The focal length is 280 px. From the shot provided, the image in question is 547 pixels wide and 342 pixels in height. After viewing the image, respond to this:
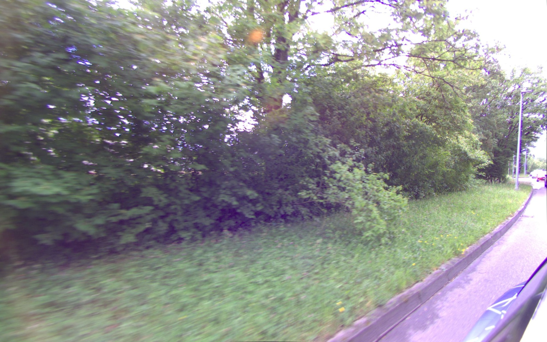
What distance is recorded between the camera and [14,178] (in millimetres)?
3180

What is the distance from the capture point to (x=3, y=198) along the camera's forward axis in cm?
307

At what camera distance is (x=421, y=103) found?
1014cm

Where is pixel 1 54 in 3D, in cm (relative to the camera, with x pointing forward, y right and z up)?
(303, -287, 116)

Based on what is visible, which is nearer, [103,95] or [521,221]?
[103,95]

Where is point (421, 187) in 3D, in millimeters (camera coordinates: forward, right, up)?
(11487, 6176, -768)

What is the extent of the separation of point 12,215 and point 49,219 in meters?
0.41

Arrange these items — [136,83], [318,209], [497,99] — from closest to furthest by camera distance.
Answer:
1. [136,83]
2. [318,209]
3. [497,99]

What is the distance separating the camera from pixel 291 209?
264 inches

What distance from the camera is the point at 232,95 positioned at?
3.71 meters

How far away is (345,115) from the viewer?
23.1 feet

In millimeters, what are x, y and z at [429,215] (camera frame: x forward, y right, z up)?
(6436, 3639, -1044)

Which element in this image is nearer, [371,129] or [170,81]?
[170,81]

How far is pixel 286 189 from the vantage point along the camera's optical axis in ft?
22.2

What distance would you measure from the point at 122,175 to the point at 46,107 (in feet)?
3.95

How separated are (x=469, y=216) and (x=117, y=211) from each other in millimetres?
7840

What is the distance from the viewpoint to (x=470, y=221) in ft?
20.5

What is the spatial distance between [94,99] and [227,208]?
292 cm

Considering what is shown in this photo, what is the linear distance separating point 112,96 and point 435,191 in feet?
39.5

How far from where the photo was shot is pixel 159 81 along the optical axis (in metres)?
2.96

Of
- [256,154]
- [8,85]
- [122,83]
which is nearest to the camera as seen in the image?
[8,85]

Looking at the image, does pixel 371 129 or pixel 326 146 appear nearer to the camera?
pixel 326 146

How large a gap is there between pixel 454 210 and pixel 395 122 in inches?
114
